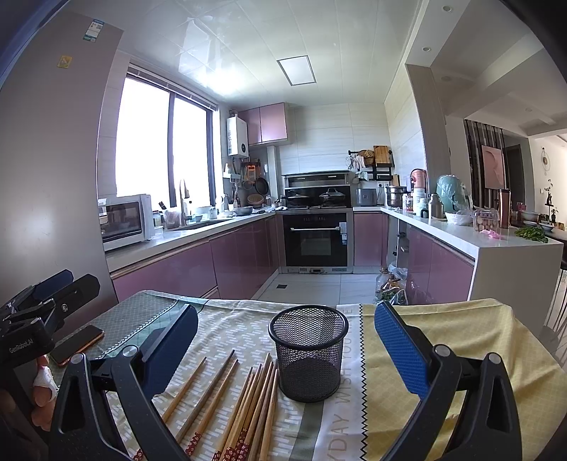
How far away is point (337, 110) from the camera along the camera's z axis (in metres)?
2.550

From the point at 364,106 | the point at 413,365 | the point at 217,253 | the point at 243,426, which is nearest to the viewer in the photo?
the point at 413,365

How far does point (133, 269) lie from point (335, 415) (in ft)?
2.831

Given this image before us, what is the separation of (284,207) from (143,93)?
2019mm

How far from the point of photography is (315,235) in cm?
249.2

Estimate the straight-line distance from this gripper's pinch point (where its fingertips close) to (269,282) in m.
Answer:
2.292

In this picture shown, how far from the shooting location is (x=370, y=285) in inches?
83.72

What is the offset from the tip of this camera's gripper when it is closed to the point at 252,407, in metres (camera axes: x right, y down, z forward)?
(-0.040, 0.157, 0.075)

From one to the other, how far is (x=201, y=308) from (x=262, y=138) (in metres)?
2.693

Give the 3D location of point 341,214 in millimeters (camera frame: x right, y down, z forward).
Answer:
(630, -352, 2363)

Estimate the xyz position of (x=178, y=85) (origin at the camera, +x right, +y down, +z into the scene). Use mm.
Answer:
(-1035, -1557, 1505)

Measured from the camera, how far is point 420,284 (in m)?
1.044

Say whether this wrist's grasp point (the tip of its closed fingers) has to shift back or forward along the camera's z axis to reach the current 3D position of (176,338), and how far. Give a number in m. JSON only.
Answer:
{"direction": "back", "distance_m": 0.051}

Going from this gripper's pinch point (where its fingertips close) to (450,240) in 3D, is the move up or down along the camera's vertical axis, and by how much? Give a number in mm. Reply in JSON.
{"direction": "up", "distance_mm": 56}

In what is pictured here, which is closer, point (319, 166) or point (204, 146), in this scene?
point (204, 146)

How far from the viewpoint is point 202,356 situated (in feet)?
0.991

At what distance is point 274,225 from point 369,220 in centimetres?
109.9

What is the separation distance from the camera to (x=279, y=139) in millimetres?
2598

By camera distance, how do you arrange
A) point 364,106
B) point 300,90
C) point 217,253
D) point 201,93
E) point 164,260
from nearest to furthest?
1. point 164,260
2. point 217,253
3. point 201,93
4. point 300,90
5. point 364,106

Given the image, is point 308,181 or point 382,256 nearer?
point 382,256

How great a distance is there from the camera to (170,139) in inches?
66.13

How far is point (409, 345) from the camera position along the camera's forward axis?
0.231 feet

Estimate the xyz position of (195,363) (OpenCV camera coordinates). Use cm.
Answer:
(-13.9, 18.4, 28.5)

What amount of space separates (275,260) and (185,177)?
1.418 m

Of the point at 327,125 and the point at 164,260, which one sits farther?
the point at 327,125

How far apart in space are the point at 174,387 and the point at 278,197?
2.868 m

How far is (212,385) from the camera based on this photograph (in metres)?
0.238
